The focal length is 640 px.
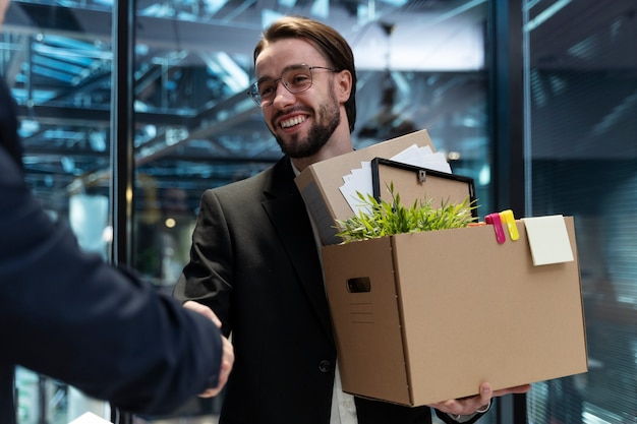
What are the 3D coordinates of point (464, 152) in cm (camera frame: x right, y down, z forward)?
(73, -30, 323)

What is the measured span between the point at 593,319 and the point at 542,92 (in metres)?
1.06

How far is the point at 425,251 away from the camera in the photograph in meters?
1.11

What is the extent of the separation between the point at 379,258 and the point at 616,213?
1.98 m

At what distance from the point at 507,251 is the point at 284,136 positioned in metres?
0.62

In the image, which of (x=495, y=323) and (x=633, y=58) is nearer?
(x=495, y=323)

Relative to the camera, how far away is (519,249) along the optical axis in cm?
119

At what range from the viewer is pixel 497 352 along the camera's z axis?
3.82 ft

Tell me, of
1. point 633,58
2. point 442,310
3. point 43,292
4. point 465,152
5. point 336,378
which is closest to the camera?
point 43,292

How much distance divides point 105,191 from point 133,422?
1008 mm

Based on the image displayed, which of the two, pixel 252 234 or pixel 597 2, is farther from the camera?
pixel 597 2

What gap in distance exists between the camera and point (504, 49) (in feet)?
9.96

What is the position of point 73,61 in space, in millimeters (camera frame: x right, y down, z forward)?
(-1100, -677, 2889)

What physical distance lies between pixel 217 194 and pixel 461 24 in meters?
2.17

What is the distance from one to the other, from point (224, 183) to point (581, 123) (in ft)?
5.46

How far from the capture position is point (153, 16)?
3.00 m

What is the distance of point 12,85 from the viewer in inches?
111

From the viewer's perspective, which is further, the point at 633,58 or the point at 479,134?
the point at 479,134

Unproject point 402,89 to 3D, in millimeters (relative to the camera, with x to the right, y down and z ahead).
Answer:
(420, -611, 3215)

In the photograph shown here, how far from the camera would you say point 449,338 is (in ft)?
3.69

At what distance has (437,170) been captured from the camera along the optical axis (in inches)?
54.4

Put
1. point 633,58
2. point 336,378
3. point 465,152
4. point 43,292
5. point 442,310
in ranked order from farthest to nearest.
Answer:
point 465,152 > point 633,58 > point 336,378 > point 442,310 > point 43,292

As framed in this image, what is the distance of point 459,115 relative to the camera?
3252mm
